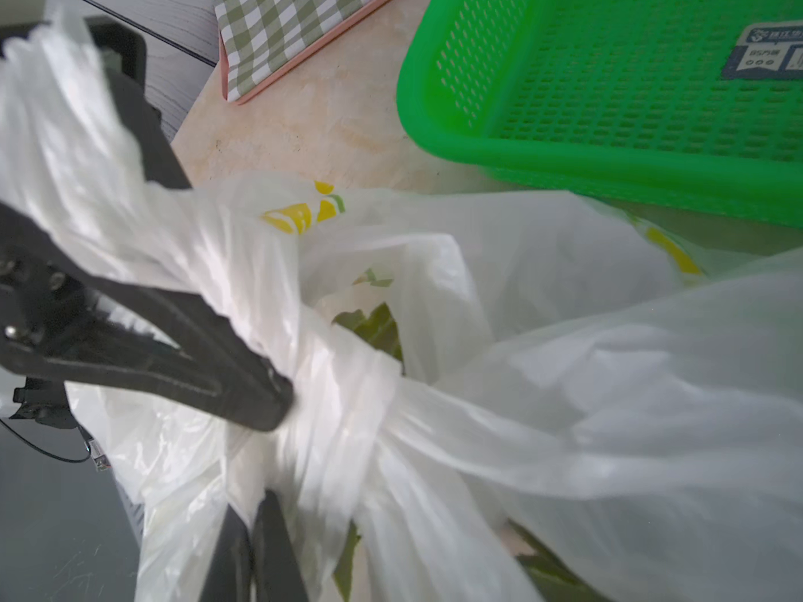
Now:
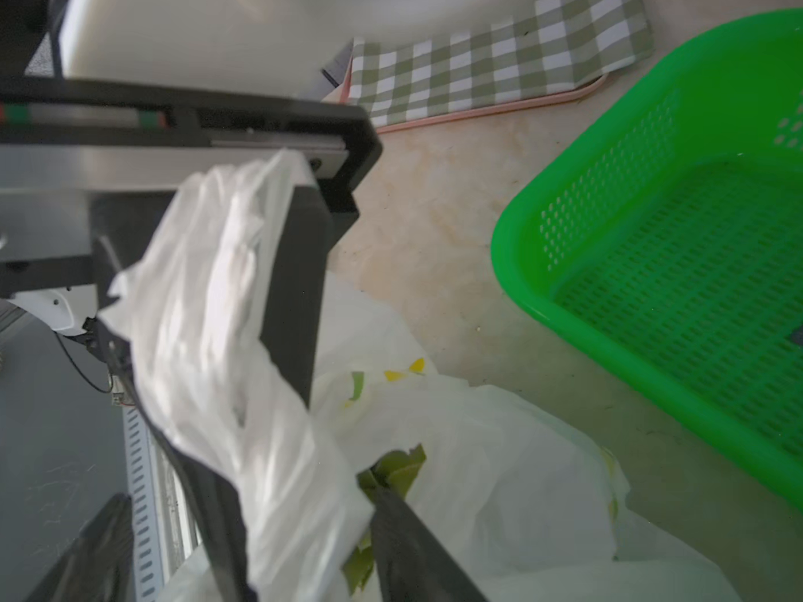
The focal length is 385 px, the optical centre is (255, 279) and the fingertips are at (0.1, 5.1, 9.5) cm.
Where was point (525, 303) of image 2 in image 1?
[455, 150]
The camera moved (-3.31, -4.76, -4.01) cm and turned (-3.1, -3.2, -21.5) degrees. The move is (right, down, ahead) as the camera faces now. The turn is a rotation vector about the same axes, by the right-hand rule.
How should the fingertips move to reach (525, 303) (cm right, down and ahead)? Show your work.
Match in image 1: (455, 150)
Lens distortion: small, but non-square pixels can throw off triangulation
Depth: about 26.5 cm
Right of the camera: about 18.7 cm
Down from the camera: about 1.5 cm
Offset = (right, down, depth) - fingertips = (18.7, 1.5, 26.5) - (0.1, 5.1, 9.5) = (18.6, -3.6, 17.0) cm
Between the fingers? no
